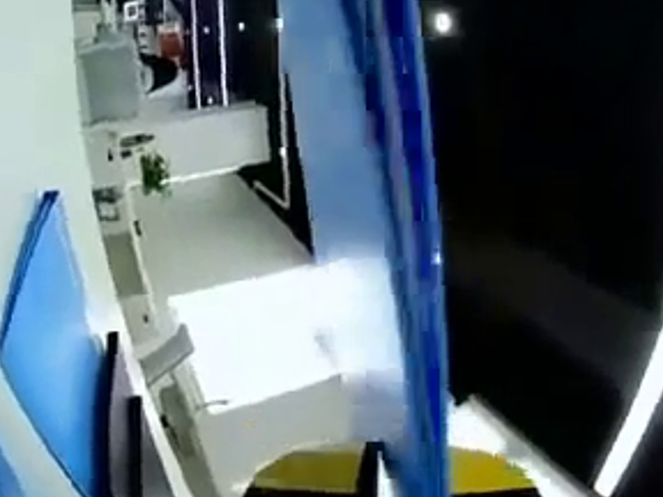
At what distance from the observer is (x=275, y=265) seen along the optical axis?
5197mm

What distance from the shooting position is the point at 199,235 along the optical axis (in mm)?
5905

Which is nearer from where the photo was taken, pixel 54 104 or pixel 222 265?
pixel 54 104

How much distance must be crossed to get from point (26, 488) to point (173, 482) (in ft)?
2.741

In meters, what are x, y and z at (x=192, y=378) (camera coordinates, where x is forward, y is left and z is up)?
(3.623, 1.107, -1.019)

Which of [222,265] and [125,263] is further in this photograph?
[222,265]

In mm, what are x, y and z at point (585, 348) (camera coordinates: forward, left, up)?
(2496, -1448, -605)

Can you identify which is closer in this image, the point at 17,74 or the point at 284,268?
the point at 17,74

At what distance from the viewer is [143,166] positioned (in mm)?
3556

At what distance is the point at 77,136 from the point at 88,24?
2.193 metres

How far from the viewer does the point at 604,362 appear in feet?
7.841

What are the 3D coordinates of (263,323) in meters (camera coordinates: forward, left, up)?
(4.264, 0.609, -0.663)

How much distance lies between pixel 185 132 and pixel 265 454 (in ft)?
13.507

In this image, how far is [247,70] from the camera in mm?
6249

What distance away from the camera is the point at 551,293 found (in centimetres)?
268.4

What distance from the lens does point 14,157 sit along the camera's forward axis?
12.99 inches

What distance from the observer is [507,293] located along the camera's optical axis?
9.992 ft

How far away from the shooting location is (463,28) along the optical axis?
275.5 cm

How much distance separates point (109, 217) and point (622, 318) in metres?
3.574

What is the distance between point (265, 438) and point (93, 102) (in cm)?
232.0

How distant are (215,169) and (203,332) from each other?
260.7 cm

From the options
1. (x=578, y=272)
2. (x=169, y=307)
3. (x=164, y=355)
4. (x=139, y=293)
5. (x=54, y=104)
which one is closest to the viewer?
(x=54, y=104)

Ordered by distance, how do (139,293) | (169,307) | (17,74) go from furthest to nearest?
(169,307) > (139,293) > (17,74)
